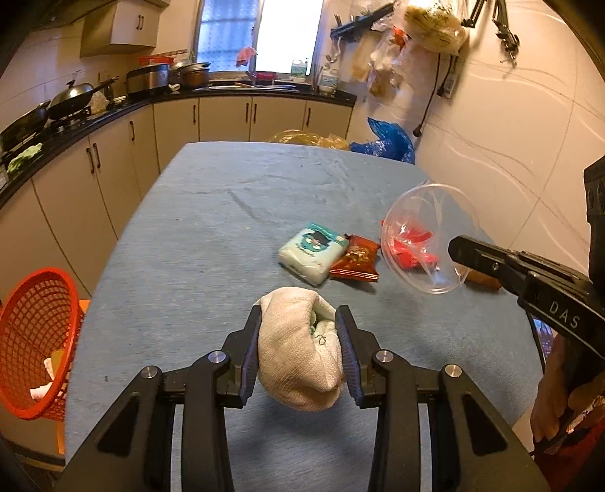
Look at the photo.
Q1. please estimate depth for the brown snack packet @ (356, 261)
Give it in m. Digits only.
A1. 0.247

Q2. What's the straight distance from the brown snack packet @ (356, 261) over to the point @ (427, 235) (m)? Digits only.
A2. 0.100

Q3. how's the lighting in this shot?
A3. it's well lit overall, though the window at the back is blown out.

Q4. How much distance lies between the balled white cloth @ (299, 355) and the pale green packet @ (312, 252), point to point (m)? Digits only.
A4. 0.174

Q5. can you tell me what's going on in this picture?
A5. a black gripper is holding a balled-up white cloth over a blue-grey table in a kitchen, with a couple of packets on the table and a second gripper on the right holding a clear plastic container.

